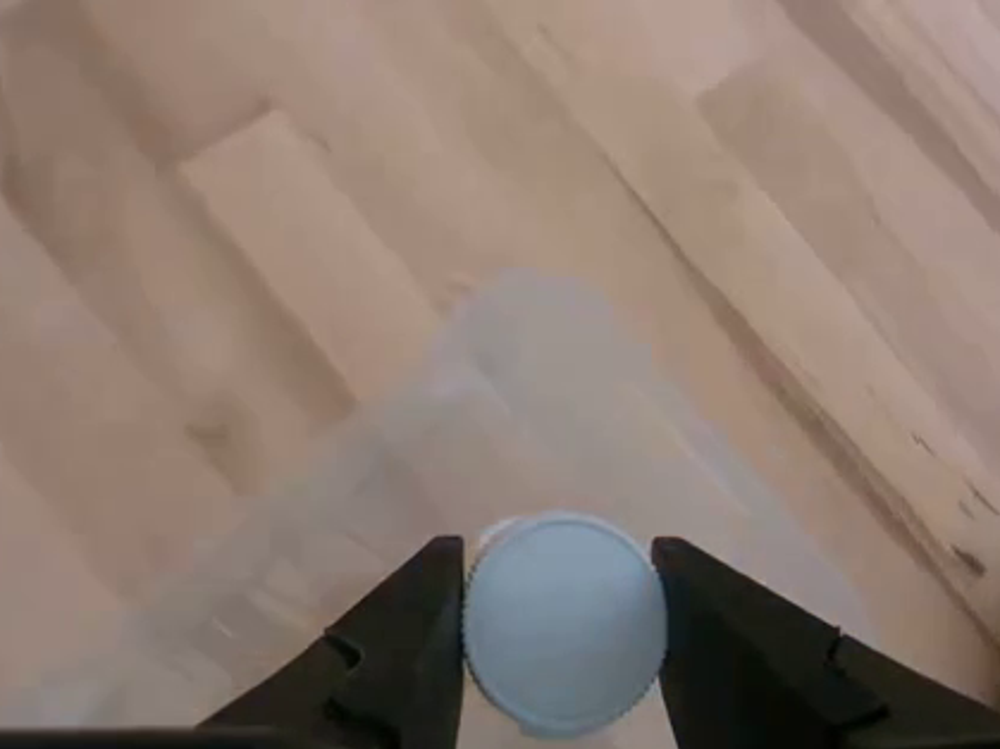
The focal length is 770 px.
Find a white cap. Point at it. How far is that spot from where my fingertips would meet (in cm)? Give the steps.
Where the fingertips would meet: at (568, 564), depth: about 10.9 cm
White cap: at (564, 618), depth: about 9.6 cm
Ahead = object depth - fingertip depth = 9.6 - 10.9 = -1.3 cm
Right of the fingertips: about -0.2 cm
Down from the fingertips: about 0.5 cm
Total distance = sqrt(ahead^2 + right^2 + down^2) = sqrt((-1.3)^2 + (-0.2)^2 + 0.5^2) = 1.4 cm
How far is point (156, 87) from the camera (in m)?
0.27
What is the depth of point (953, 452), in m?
0.31
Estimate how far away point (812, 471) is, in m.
0.29
